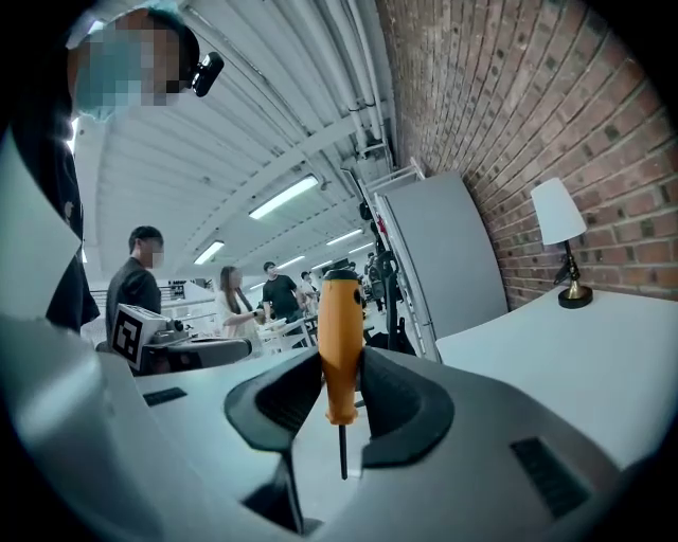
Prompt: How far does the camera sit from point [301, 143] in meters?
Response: About 1.71m

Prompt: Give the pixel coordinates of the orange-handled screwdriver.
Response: [339, 339]

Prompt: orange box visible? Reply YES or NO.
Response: NO

